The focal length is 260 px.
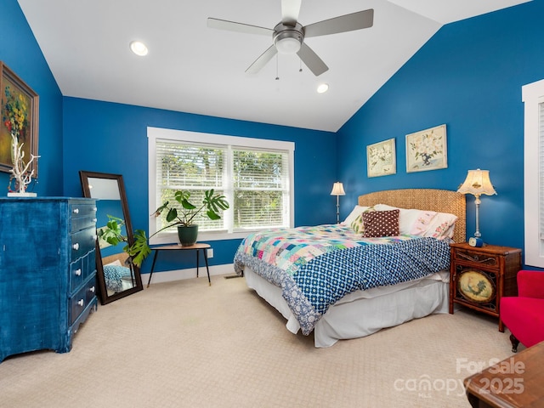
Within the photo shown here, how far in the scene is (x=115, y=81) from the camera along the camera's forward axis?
3137mm

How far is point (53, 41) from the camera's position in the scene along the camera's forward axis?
2.56 metres

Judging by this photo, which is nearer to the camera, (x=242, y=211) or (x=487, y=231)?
(x=487, y=231)

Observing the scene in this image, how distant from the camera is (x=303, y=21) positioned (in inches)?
104

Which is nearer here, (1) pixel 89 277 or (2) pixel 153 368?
(2) pixel 153 368

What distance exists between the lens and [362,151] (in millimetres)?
4355

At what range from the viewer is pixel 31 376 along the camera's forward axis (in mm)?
1658

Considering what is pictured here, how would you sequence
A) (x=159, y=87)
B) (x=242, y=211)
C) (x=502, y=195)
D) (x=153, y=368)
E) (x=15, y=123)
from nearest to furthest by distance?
(x=153, y=368) < (x=15, y=123) < (x=502, y=195) < (x=159, y=87) < (x=242, y=211)

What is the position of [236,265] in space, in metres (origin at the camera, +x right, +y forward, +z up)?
(-0.44, 3.26, -0.77)

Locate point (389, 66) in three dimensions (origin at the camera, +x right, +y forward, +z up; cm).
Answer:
(159, 352, 186)

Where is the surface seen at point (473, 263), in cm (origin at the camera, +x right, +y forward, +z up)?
(179, 232, -53)

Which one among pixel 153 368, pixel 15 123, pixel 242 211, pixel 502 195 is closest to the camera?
pixel 153 368

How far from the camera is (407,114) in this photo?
3.54m

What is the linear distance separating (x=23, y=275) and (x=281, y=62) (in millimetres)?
3172

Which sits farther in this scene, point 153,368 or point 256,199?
point 256,199

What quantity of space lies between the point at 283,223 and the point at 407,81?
9.13 ft

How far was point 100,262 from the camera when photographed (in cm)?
294

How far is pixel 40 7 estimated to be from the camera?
226cm

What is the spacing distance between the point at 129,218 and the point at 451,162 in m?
4.03

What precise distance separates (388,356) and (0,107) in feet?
10.8

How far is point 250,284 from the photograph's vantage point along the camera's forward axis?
125 inches

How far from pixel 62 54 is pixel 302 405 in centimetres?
375

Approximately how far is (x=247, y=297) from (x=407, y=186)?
2582 mm
